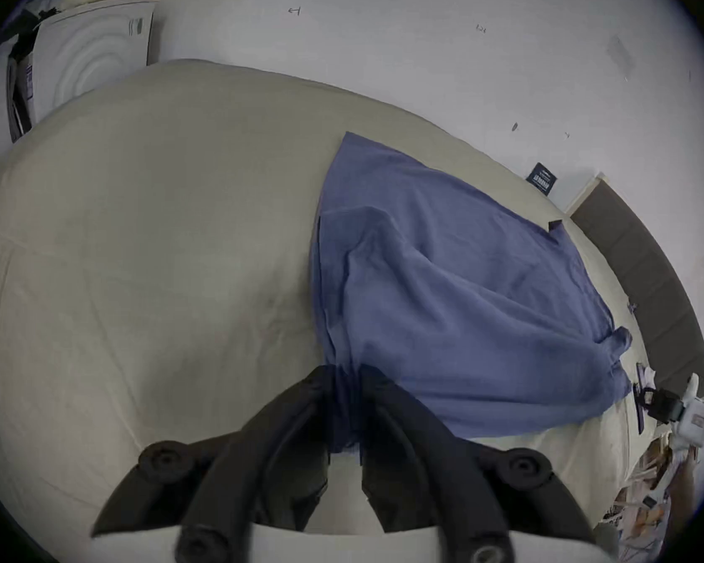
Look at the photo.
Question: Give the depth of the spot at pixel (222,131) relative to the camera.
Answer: About 0.231 meters.

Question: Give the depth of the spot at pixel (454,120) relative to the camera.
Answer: About 0.736 meters.

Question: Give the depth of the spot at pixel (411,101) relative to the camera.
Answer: About 0.700 meters.

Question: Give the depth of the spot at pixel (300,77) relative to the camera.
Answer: About 0.642 meters.

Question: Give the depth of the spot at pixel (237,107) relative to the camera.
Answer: About 0.290 meters.

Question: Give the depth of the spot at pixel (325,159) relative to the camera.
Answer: About 0.259 meters.

